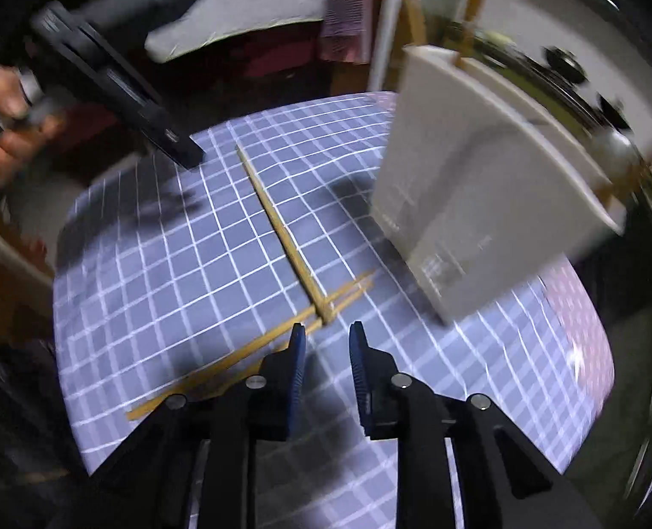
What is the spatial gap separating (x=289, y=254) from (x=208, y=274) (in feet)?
0.222

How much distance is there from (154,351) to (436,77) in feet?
0.823

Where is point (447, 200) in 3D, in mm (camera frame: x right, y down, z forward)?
(68, -36, 132)

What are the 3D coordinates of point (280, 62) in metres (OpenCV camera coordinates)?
(-0.216, -0.988, 0.993)

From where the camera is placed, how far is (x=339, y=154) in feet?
0.892

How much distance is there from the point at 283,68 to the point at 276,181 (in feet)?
3.965

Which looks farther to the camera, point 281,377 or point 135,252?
point 135,252

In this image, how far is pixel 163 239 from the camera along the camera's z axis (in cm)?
20.8

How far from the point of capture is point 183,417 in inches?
2.24

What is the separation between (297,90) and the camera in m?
1.236

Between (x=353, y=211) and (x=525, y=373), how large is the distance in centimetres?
22.2

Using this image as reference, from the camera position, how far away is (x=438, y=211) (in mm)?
144

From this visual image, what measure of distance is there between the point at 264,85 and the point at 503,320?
138.4 cm

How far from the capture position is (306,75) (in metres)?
1.160

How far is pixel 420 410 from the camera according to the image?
0.064 metres

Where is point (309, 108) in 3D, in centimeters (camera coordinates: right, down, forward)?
(-2.3, -21.9, 32.2)

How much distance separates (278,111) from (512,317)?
37.3cm

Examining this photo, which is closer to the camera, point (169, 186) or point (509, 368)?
point (509, 368)

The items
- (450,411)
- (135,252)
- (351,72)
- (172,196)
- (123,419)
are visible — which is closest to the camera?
(450,411)

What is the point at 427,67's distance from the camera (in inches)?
3.75

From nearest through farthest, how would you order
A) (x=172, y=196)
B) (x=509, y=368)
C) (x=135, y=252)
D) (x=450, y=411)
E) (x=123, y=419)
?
(x=450, y=411) < (x=123, y=419) < (x=509, y=368) < (x=135, y=252) < (x=172, y=196)

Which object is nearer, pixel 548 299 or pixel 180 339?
pixel 180 339

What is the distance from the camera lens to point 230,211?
0.742ft
